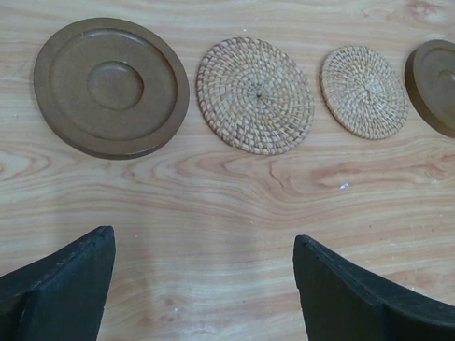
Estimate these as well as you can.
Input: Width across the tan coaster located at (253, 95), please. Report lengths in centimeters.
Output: Just about 10.6 cm.
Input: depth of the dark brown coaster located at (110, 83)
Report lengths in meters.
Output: I'd say 0.266 m.
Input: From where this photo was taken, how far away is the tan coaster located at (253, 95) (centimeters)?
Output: Roughly 30.3 cm from the viewpoint.
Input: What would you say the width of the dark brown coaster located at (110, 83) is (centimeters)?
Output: 10.8 cm, roughly.
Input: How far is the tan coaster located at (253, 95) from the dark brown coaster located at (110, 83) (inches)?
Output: I'd say 4.5 in.
